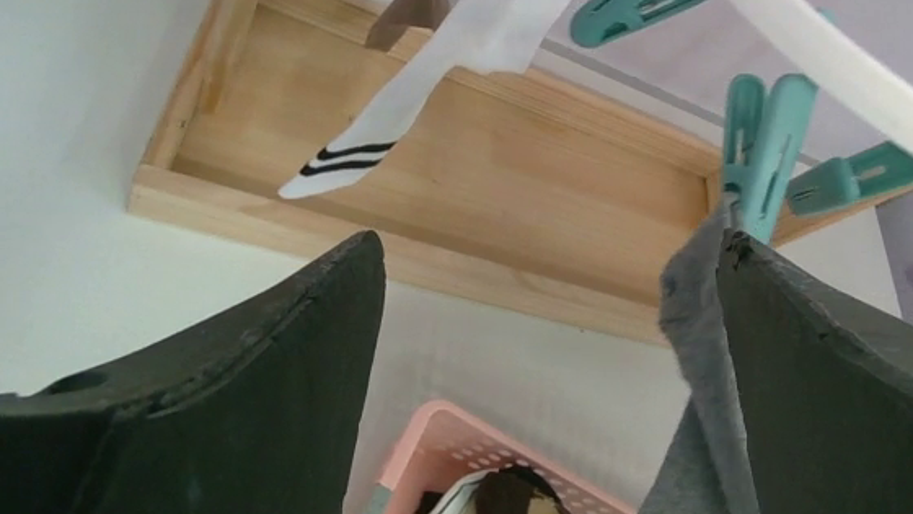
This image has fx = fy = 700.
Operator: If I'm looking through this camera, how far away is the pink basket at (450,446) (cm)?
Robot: About 50.5 centimetres
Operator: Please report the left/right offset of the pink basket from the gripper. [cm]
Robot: Left 7.6 centimetres
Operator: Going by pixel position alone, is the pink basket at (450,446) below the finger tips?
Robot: Yes
